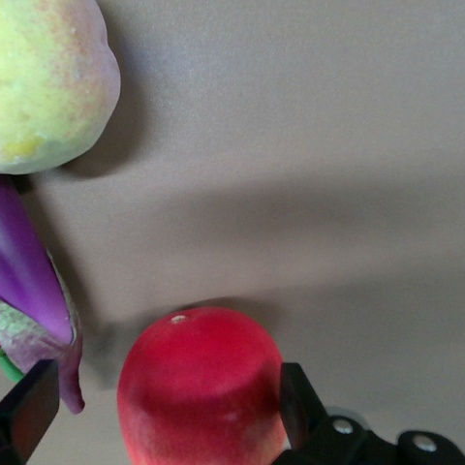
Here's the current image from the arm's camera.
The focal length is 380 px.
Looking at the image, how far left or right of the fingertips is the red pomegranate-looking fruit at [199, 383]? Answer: Probably 12 millimetres right.
